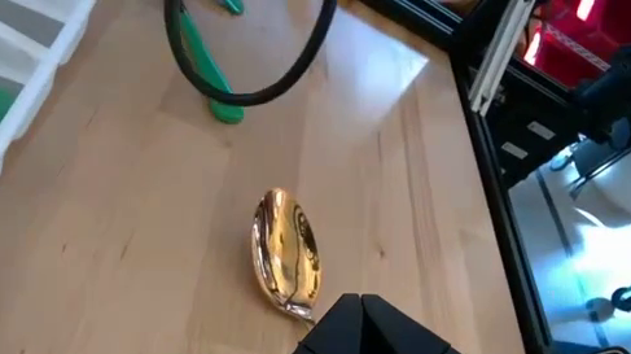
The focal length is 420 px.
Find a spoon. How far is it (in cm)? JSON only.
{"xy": [284, 248], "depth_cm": 21.4}
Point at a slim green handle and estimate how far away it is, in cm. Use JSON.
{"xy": [229, 114], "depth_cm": 27.1}
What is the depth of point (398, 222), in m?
0.302
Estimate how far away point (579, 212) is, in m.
2.362
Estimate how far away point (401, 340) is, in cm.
7.5
